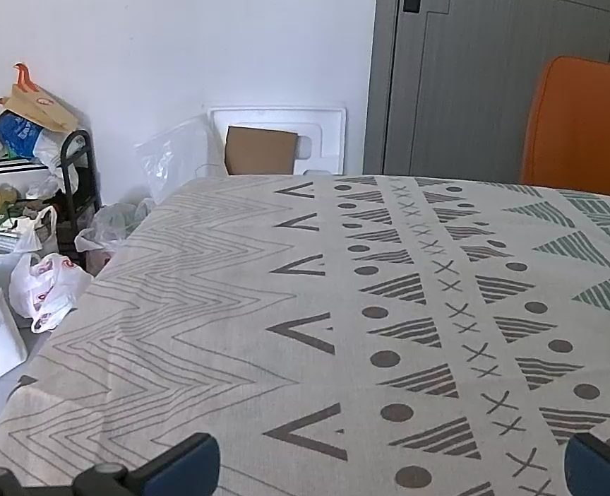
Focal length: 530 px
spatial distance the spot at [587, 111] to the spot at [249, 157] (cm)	119.1
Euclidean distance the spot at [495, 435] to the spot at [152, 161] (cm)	157.1
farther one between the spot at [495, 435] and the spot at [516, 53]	spot at [516, 53]
